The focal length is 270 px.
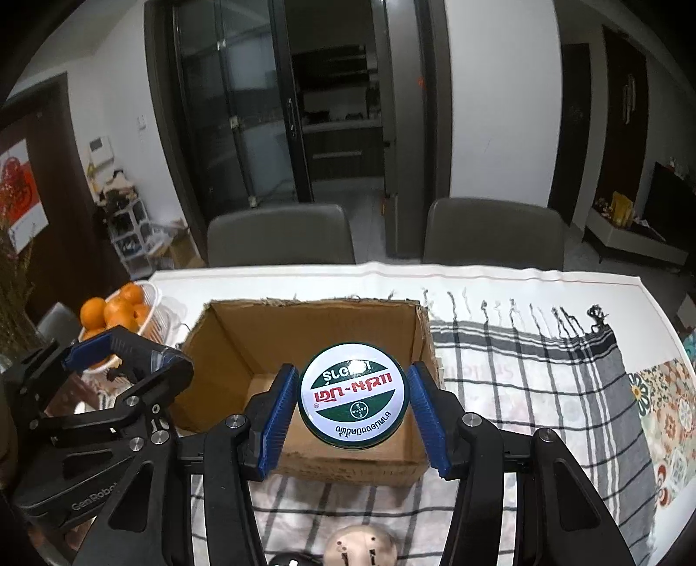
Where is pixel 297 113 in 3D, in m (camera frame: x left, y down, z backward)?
(0.273, -0.931, -1.086)

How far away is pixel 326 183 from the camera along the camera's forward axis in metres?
3.148

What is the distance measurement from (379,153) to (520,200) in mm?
2087

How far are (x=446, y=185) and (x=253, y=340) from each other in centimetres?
120.6

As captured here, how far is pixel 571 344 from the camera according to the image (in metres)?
0.344

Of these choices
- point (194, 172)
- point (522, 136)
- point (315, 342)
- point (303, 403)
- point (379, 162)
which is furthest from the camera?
point (379, 162)

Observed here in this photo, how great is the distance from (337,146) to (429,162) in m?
1.949

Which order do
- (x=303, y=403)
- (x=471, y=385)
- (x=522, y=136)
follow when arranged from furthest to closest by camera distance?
(x=522, y=136)
(x=471, y=385)
(x=303, y=403)

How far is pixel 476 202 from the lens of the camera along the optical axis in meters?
0.530

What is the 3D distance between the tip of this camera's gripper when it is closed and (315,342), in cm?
17.6

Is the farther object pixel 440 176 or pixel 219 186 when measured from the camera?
pixel 219 186

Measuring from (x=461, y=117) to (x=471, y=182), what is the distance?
0.331 meters

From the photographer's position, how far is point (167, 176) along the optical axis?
1215 millimetres

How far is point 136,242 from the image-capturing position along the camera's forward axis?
1311 mm

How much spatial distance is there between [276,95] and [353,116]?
2164 millimetres

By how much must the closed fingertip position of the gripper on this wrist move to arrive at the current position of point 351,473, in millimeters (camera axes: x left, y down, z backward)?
(1, 99, -50)

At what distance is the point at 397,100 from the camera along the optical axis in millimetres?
1099

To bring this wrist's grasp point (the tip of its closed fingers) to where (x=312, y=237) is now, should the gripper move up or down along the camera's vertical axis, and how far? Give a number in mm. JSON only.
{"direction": "up", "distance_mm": 170}

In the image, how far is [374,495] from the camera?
0.786 feet

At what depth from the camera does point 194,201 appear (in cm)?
140.5

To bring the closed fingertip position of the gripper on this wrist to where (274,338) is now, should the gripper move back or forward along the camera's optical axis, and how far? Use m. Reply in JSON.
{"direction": "forward", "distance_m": 0.172}

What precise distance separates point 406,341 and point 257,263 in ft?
1.465

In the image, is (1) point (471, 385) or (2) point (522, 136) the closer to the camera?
(1) point (471, 385)

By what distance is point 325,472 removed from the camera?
191mm

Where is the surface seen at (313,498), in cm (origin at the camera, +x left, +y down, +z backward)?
(4.4, 22.4, -24.0)

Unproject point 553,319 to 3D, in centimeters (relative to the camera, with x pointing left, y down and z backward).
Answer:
(-37.2, 3.6, -39.1)

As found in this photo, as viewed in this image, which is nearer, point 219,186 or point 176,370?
point 176,370
